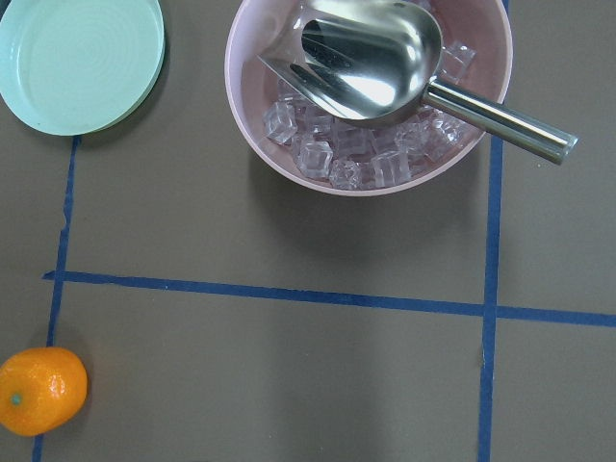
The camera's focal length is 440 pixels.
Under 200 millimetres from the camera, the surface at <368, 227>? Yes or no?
No
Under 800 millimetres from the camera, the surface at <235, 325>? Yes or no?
Yes
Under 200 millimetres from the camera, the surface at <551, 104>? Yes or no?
No
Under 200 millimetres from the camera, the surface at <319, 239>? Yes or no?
No
